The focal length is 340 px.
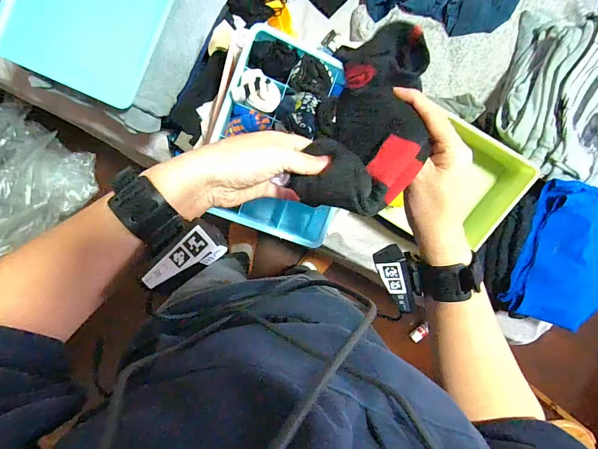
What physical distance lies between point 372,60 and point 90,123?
2.303 feet

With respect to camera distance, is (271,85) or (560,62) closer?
(271,85)

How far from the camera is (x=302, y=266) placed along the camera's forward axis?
1.29 m

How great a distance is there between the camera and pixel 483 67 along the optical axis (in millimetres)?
744

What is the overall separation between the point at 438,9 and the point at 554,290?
66.2cm

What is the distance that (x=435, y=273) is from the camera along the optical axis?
322 mm

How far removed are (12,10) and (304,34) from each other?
543 millimetres

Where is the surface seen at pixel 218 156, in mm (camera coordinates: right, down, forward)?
(-64, -54, 271)

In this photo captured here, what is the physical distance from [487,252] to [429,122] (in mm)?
631

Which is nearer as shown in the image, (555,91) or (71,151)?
(555,91)

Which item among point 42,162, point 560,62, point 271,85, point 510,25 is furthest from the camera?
point 42,162

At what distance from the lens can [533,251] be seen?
0.74m

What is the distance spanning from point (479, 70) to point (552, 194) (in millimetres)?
308

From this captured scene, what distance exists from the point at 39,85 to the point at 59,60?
0.07 m

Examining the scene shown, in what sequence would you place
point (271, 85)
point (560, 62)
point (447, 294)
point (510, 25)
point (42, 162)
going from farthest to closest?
point (42, 162)
point (510, 25)
point (560, 62)
point (271, 85)
point (447, 294)

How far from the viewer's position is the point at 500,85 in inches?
29.15

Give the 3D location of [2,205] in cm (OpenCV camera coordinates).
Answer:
(-94.2, -6.0, 108.3)

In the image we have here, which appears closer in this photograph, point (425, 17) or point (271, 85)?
point (271, 85)

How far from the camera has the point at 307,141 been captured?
331 mm

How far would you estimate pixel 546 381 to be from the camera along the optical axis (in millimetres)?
1454

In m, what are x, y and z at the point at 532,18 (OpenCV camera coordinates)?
(0.483, -0.426, 0.708)

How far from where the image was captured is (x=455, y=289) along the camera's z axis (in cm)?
31.6

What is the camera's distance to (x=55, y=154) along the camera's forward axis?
1.17 meters
